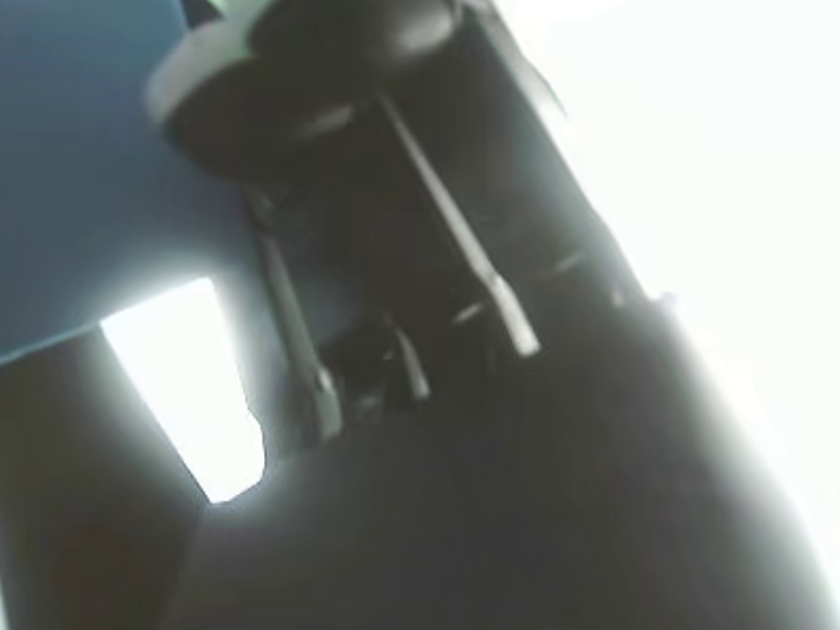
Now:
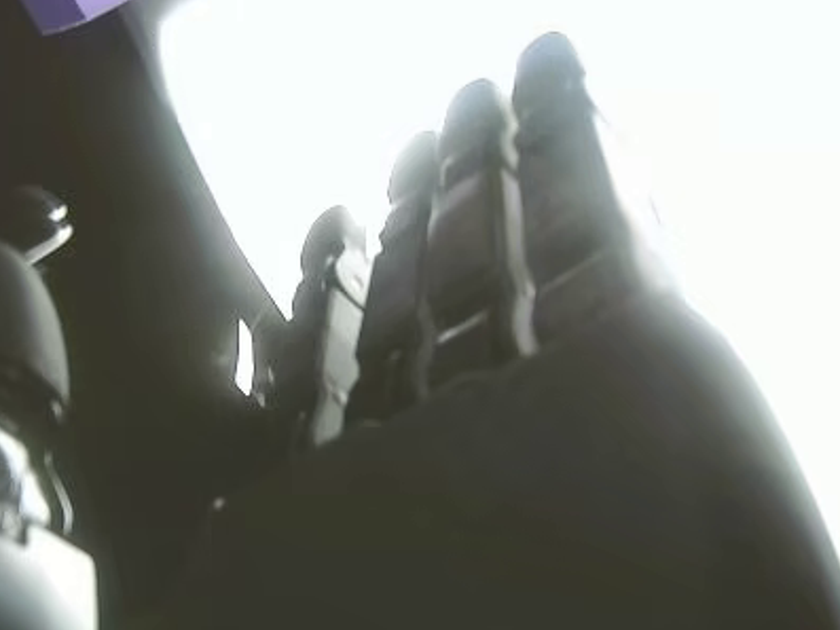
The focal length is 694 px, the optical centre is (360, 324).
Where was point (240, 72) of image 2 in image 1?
[174, 299]
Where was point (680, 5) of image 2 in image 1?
[778, 197]
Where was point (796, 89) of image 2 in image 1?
out of view
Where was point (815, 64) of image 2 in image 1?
out of view
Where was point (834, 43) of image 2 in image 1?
out of view
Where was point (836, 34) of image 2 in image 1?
out of view
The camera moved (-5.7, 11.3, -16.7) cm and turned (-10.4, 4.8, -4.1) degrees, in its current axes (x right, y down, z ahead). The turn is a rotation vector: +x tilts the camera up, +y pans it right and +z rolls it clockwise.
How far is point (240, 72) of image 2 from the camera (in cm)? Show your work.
In image 1: (174, 299)
Lens distortion: small
Corrected for the turn = (174, 299) rotated by (10.4, -4.8, 4.1) degrees = (111, 152)
Shift in x = 111 − 240 = -129 px
Pixels from centre = 111 − 360 = -249 px
Depth = (focal length × move right − pixels from centre × move ahead) ÷ shift = (694 × (-5.7) − (-249) × (-16.7)) ÷ (-129) = (-3955.8 − 4158.3) ÷ (-129) = -8114.1 ÷ (-129) = 62.9 cm
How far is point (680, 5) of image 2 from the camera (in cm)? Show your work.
In image 1: (778, 197)
Lens distortion: small
Corrected for the turn = (778, 197) rotated by (10.4, -4.8, 4.1) degrees = (732, 99)
Shift in y = 99 − 5 = 94 px
Pixels from centre = 99 − 324 = -225 px
Depth = (focal length × move down − pixels from centre × move ahead) ÷ shift = (694 × 11.3 − (-225) × (-16.7)) ÷ 94 = (7842.2 − 3757.5) ÷ 94 = 4084.7 ÷ 94 = 43.5 cm
